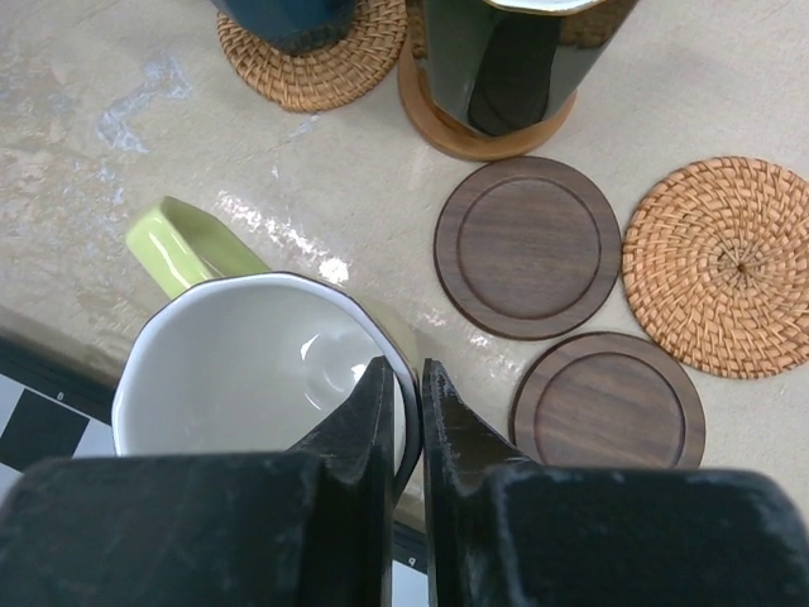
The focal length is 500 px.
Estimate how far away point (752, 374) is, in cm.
23.2
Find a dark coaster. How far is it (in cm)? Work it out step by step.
Position in the image: (526, 233)
Edge pixels: (435, 248), (620, 248)
Size in pixels = 620 - 435 = 185 px
Physical size ≈ 8.9 cm
Distance = focal length · physical size / size in pixels = 500 · 8.9 / 185 = 24.1 cm
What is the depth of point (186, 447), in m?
0.144
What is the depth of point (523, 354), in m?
0.241
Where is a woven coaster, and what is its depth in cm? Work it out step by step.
Position in the image: (717, 239)
Edge pixels: (716, 158), (716, 373)
Size in pixels = 373 - 158 = 215 px
Physical size ≈ 10.5 cm
Distance = focal length · physical size / size in pixels = 500 · 10.5 / 215 = 24.4 cm
